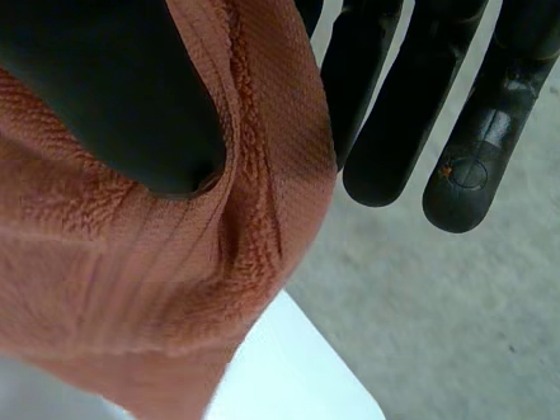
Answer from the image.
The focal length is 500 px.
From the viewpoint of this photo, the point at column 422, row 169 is 648 mm away.
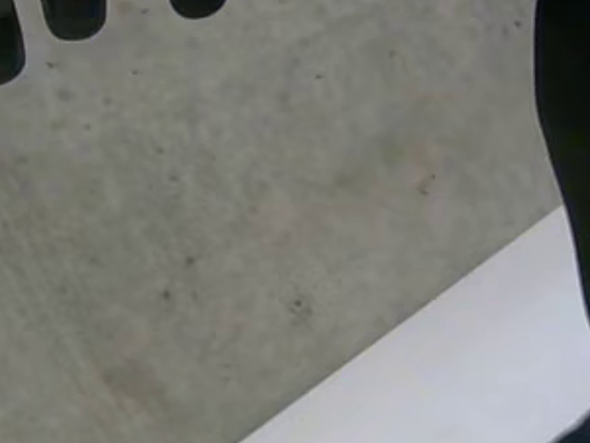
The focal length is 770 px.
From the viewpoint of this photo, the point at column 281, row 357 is 735 mm away.
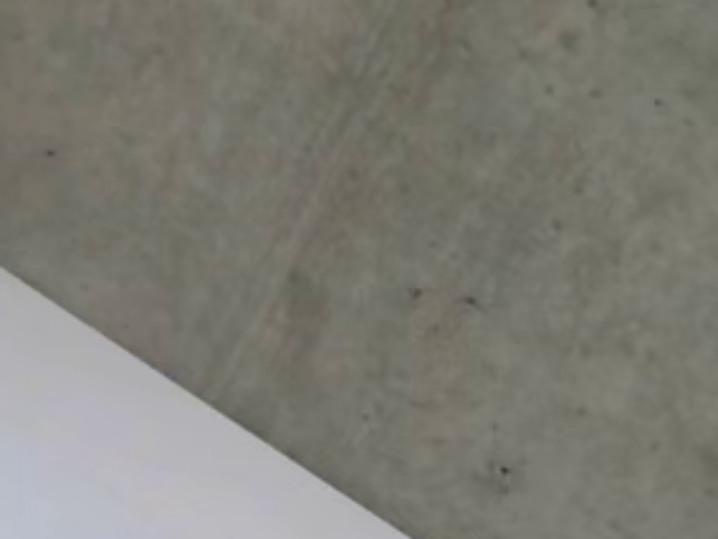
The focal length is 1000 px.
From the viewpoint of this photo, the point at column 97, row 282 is 778 mm away.
